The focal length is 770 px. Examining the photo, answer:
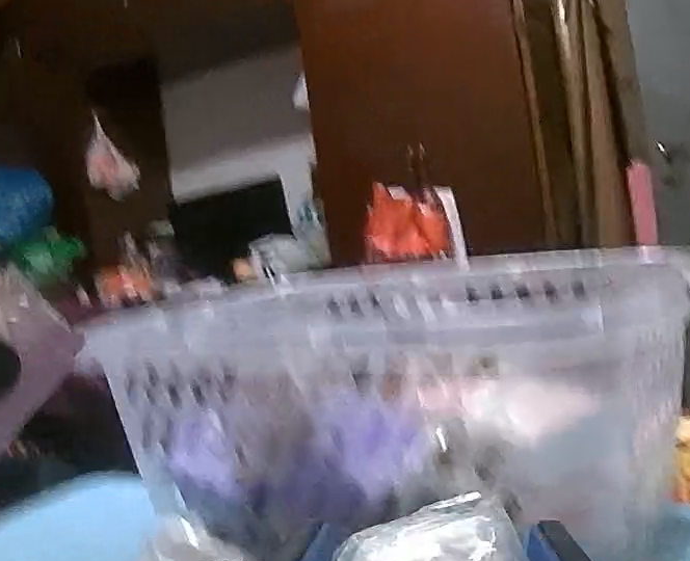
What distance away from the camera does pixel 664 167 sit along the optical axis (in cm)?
248.3

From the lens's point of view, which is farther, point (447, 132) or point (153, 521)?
point (447, 132)

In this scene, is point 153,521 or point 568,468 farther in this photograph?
point 153,521

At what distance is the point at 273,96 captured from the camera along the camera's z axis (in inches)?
129.61

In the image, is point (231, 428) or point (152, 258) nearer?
point (231, 428)

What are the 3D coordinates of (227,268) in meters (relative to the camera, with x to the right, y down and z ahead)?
(-0.495, -0.054, 3.229)

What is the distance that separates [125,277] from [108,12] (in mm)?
1154

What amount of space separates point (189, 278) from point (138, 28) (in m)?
1.094

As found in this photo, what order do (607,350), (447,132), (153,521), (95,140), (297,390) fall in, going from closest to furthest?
(607,350) → (297,390) → (153,521) → (447,132) → (95,140)

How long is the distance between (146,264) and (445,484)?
10.711 ft

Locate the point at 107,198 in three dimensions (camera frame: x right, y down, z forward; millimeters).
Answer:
(-1063, -374, 3347)

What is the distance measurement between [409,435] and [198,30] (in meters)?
2.903

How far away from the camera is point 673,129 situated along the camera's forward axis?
2452mm

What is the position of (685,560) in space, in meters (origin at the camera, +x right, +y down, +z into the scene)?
(0.149, 0.122, 0.301)

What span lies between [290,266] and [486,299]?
8.124 ft

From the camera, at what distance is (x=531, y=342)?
233 mm

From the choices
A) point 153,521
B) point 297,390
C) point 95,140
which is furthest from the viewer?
point 95,140

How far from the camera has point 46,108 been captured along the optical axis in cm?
335.2

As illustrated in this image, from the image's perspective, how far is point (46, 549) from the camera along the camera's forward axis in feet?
1.418

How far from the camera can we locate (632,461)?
26.4 centimetres

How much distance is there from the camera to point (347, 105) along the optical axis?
265.8cm

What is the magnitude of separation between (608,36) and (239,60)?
1.586 m

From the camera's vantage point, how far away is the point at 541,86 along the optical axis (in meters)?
2.458
